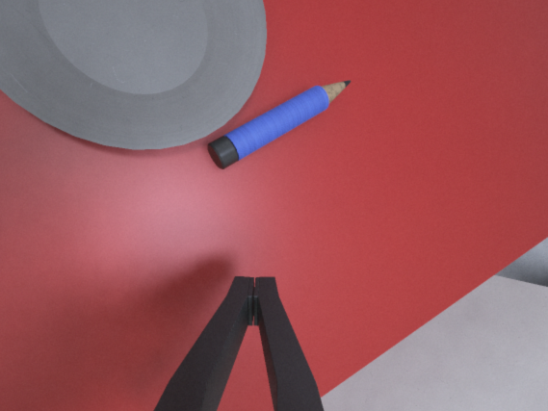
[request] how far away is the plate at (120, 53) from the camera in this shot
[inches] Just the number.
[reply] 6.9
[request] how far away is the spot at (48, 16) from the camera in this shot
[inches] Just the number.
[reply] 6.3
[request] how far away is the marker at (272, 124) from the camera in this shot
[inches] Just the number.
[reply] 7.9
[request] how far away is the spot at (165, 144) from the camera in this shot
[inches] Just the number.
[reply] 6.8
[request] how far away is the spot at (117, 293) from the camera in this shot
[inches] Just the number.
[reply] 7.1
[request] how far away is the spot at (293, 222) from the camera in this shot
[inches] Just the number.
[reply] 9.0
